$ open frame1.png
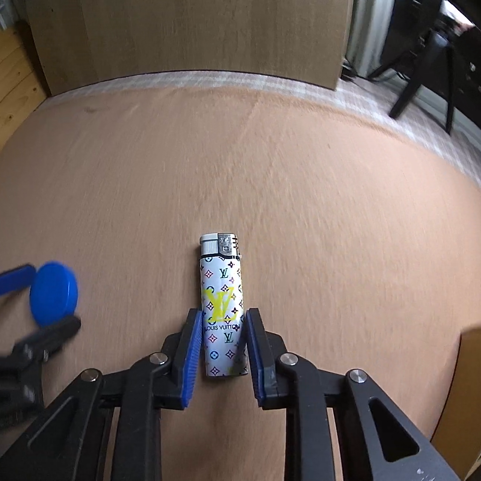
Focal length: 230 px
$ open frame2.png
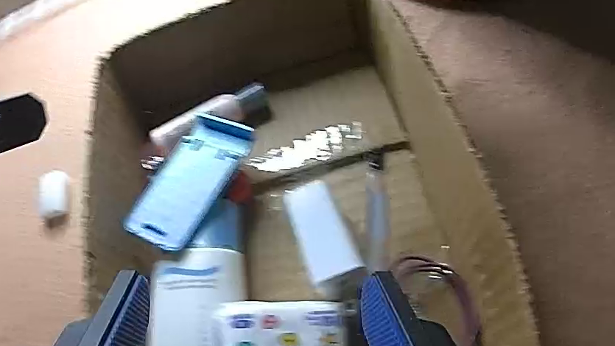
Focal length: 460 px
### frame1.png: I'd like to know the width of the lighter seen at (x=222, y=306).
I'd say 2.3cm.

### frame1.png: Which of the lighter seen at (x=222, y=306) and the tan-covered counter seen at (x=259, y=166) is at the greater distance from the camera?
The tan-covered counter is the more distant one.

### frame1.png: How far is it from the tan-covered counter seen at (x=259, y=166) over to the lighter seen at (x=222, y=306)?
About 10.8cm apart.

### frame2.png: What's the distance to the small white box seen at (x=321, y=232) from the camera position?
19.6cm, roughly.

